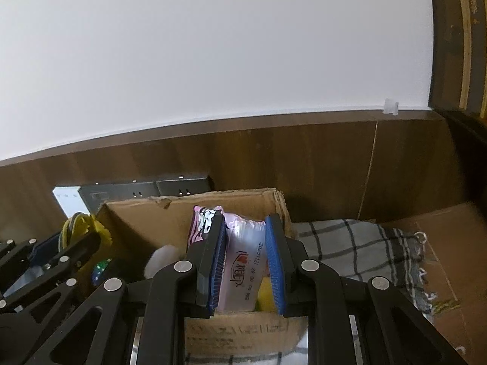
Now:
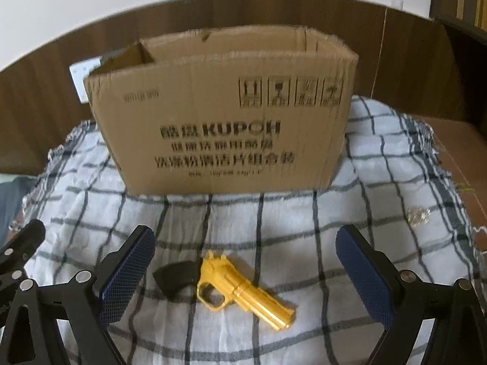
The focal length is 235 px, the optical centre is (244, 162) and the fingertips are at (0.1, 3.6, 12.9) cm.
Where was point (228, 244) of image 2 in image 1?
out of view
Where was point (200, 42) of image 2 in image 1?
[162, 209]
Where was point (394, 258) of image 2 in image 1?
out of view
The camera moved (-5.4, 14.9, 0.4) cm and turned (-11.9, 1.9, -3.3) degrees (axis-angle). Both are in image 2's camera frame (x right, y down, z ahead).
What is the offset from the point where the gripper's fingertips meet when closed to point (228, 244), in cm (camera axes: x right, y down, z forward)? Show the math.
Match in image 1: out of view, so can't triangulate
Depth ≈ 21.1 cm
Right of the camera ≈ -1.6 cm
Down from the camera ≈ 7.7 cm
From the fingertips = (right, down, depth) − fingertips = (-1.6, 7.7, 21.1) − (0.1, 3.6, 12.9) = (-1.7, 4.1, 8.2) cm
Is that point where the fingertips would close? no
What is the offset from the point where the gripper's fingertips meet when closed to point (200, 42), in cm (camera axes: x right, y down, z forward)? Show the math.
Match in image 1: (162, 209)
Lens distortion: too large to triangulate
Depth ≈ 27.1 cm
Right of the camera ≈ -5.8 cm
Down from the camera ≈ -15.5 cm
From the fingertips = (right, down, depth) − fingertips = (-5.8, -15.5, 27.1) − (0.1, 3.6, 12.9) = (-5.9, -19.1, 14.2) cm
Is that point where the fingertips would close? no
